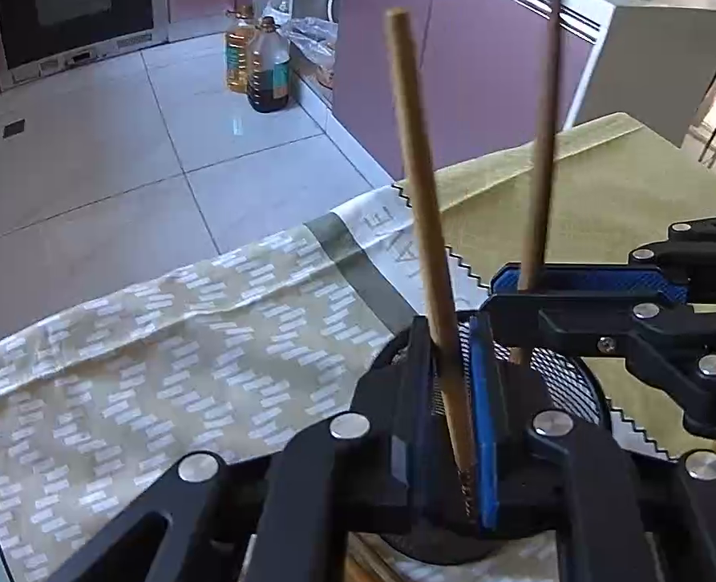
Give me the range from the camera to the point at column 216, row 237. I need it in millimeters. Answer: 1325 mm.
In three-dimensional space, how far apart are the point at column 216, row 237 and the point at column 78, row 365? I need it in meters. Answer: About 1.114 m.
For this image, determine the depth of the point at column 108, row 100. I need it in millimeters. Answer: The depth is 1704 mm.
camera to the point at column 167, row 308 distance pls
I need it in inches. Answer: 11.1 in.
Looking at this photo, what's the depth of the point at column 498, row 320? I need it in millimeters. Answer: Around 137 mm.
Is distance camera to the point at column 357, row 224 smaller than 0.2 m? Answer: Nope
